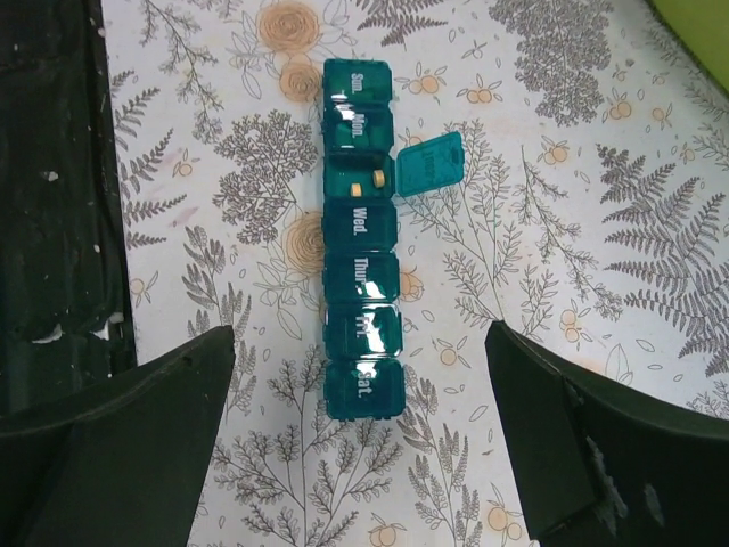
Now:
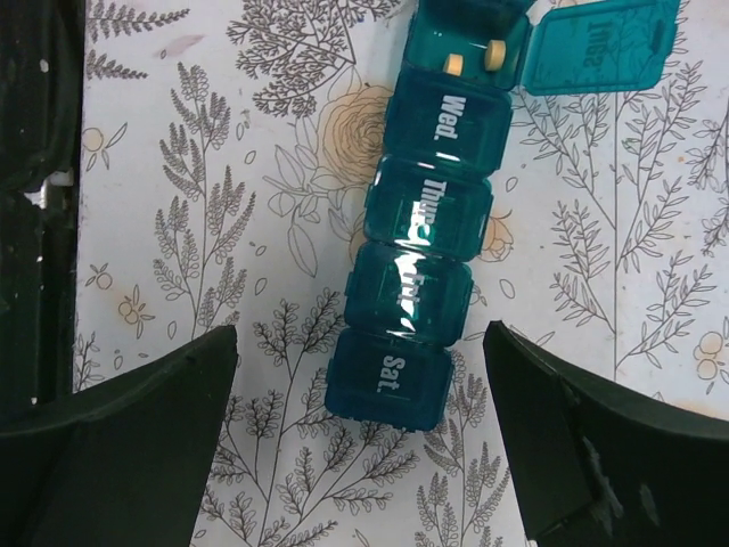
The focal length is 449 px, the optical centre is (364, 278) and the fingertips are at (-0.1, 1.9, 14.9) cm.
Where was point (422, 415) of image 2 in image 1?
[392, 406]
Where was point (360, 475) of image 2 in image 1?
[365, 471]
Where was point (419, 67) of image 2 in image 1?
[335, 196]
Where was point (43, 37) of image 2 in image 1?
[94, 231]
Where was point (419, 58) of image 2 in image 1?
[334, 191]
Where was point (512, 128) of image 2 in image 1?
[400, 217]
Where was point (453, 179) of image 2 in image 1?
[371, 255]
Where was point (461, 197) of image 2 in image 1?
[380, 265]
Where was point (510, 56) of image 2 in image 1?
[387, 177]
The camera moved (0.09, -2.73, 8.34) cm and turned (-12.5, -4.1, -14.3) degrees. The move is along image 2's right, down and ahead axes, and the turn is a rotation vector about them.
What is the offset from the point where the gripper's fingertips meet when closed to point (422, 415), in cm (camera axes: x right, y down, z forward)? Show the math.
Same point in image 1: (392, 406)
Lens distortion: small
Without the rotation = (392, 406) rotated by (12.5, 4.1, 14.3) degrees = (403, 313)
Shift in y = 313 - 415 = -102 px
Pixels from centre = 313 - 278 = 35 px
Depth = (focal length * move down - pixels from centre * move ahead) / shift = (449 * (-2.73) - 35 * 8.34) / (-102) = (-1225.77 - 291.9) / (-102) = -1517.67 / (-102) = 14.9 cm
Right of the camera = (x - centre x) * depth / focal length = (422 - 364) * 14.9 / 449 = 1.9 cm
Down from the camera = (y - centre y) * depth / focal length = (415 - 278) * 14.9 / 449 = 4.5 cm
From the fingertips = (right, down, depth) - fingertips = (1.9, 4.5, 14.9) - (-0.1, 1.9, 14.9) = (2.0, 2.6, 0.0) cm
Between the fingers? maybe
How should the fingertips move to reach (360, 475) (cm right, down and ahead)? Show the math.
Same point in image 1: (365, 471)
Lens distortion: small
Without the rotation = (365, 471) rotated by (12.5, 4.1, 14.3) degrees = (363, 363)
Shift in y = 363 - 475 = -112 px
Pixels from centre = 363 - 278 = 85 px
Depth = (focal length * move down - pixels from centre * move ahead) / shift = (449 * (-2.73) - 85 * 8.34) / (-112) = (-1225.77 - 708.9) / (-112) = -1934.67 / (-112) = 17.3 cm
Right of the camera = (x - centre x) * depth / focal length = (360 - 364) * 17.3 / 449 = -0.2 cm
Down from the camera = (y - centre y) * depth / focal length = (475 - 278) * 17.3 / 449 = 7.6 cm
From the fingertips = (right, down, depth) - fingertips = (-0.2, 7.6, 17.3) - (-0.1, 1.9, 14.9) = (-0.1, 5.7, 2.4) cm
Between the fingers? no
